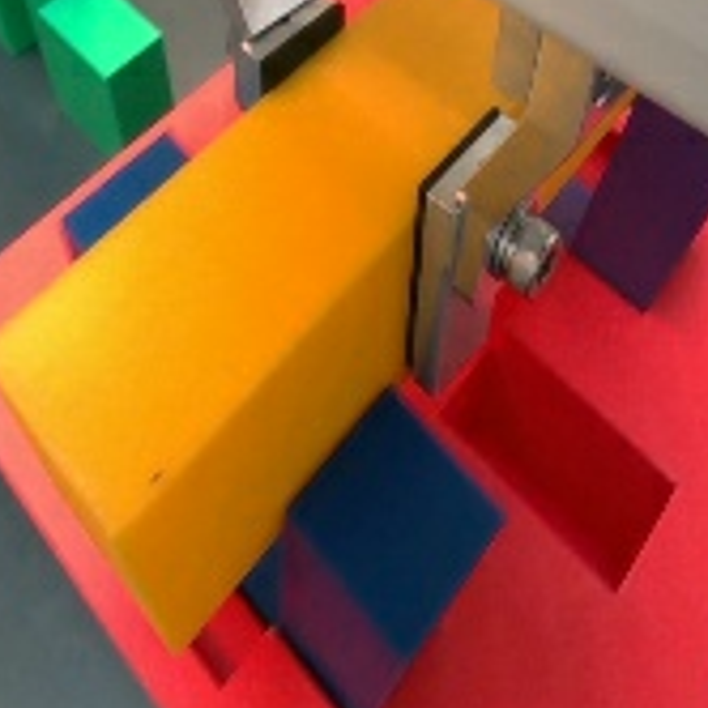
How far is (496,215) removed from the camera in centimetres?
11.0

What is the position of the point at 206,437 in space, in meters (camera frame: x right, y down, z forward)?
(-0.021, 0.009, 0.093)

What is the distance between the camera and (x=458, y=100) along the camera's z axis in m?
0.127

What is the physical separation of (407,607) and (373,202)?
53mm

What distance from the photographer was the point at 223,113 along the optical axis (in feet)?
0.832

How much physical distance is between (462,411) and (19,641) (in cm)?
16.4

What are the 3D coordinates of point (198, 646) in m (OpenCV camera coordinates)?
(-0.042, 0.059, 0.173)

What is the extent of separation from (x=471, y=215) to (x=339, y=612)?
0.196 ft

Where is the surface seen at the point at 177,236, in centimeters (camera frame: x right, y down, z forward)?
(-2.9, -1.4, 11.1)

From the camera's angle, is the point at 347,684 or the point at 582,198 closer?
the point at 347,684

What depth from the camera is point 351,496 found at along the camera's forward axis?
0.405 ft

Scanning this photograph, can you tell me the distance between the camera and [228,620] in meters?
0.177

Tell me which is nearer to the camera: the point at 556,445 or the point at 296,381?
the point at 296,381

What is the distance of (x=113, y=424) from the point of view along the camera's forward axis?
0.093 metres

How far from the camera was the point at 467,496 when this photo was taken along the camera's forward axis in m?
0.123

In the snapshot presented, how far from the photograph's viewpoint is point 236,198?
116 millimetres

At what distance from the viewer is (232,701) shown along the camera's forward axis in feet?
0.520

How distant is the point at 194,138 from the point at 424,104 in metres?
0.142

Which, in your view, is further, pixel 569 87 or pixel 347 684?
pixel 347 684

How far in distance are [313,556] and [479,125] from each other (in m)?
0.065

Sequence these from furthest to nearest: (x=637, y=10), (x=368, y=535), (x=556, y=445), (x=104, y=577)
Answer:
(x=556, y=445), (x=104, y=577), (x=368, y=535), (x=637, y=10)

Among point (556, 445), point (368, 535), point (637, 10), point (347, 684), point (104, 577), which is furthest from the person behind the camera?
point (556, 445)

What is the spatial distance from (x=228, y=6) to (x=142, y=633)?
0.372 ft
